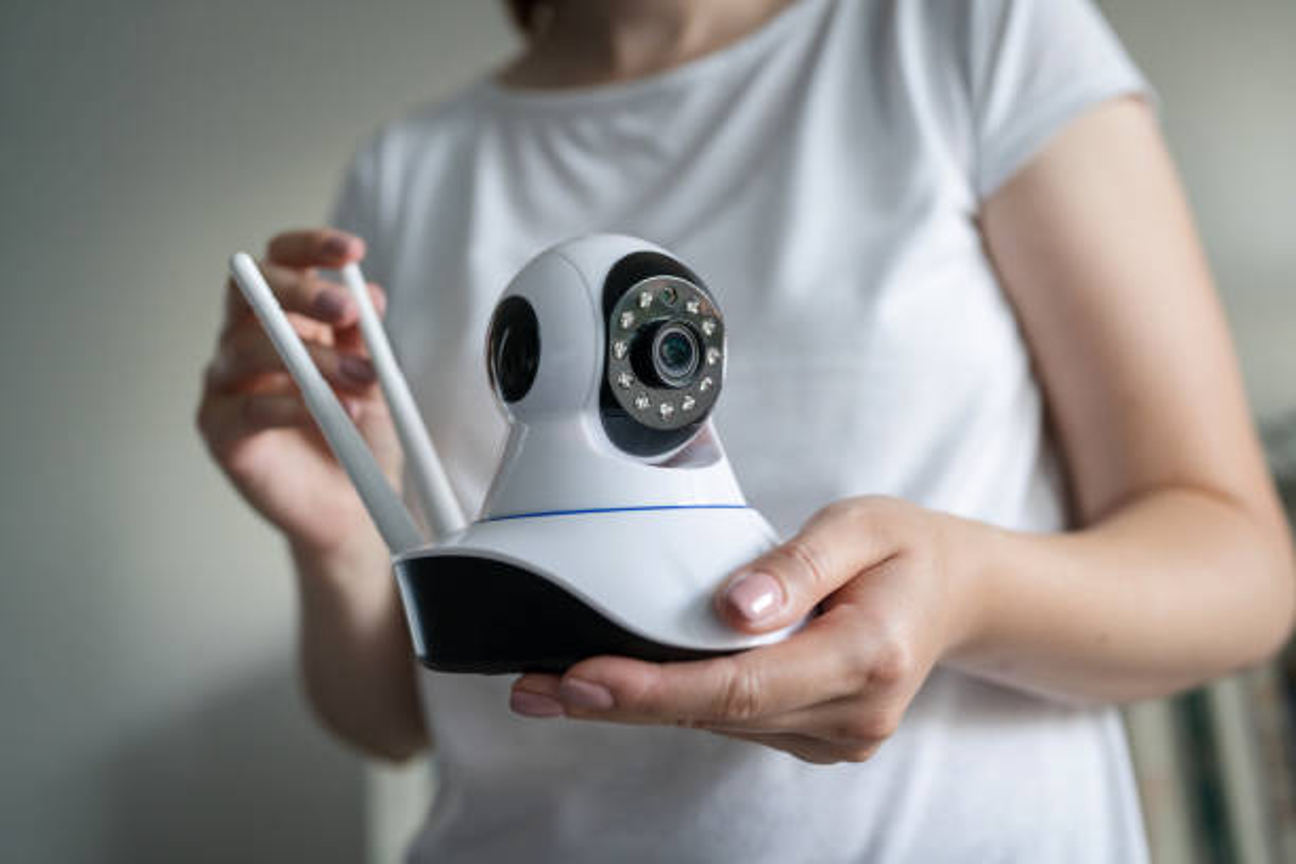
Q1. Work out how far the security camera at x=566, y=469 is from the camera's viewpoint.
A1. ~0.485 m.

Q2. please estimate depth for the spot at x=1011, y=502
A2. ~0.660 m.

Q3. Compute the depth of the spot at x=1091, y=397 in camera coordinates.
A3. ~0.641 m.

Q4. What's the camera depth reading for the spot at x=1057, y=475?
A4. ~0.688 m.

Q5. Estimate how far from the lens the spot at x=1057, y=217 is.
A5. ~0.635 m.

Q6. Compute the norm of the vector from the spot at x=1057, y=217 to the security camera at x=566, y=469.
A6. ~0.260 m.

